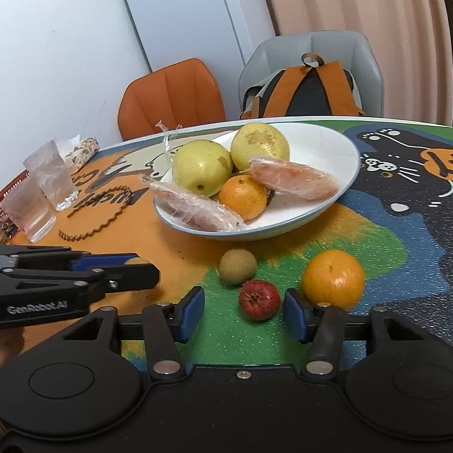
1. If you crop this photo a little at a time from the bottom edge, which of the small tan fruit at column 237, row 268 or the snack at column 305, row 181 gets cut off first?
The small tan fruit
2. If you tore the picture into two strips with a vertical tear separating the small tan fruit at column 237, row 268 from the snack, which strip would the snack be on, the right or left strip?
Right
3. Measuring distance in pixels from the image's bottom edge, which of the small red fruit at column 258, row 298 or the snack is farther?
The snack
4. A vertical partition drawn in the image halfway between the snack and the small tan fruit at column 237, row 268 splits the picture in two. Which part holds the small tan fruit at column 237, row 268: right or left?
Left
